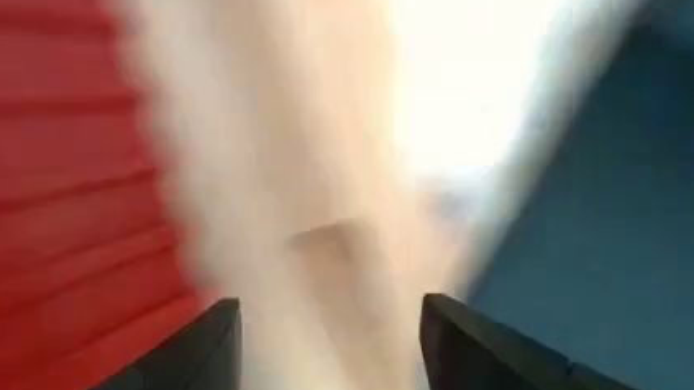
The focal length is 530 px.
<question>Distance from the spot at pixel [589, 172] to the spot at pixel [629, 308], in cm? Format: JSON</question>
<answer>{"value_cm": 4.1}</answer>
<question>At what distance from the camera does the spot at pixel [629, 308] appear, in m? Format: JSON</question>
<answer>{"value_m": 0.160}</answer>
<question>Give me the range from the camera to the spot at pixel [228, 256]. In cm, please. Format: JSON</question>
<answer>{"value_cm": 22.9}</answer>
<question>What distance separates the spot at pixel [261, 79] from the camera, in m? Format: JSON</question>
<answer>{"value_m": 0.202}</answer>
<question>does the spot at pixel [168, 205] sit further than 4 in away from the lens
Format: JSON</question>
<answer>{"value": true}</answer>
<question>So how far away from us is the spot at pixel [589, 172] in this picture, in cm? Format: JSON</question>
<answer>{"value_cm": 15.8}</answer>
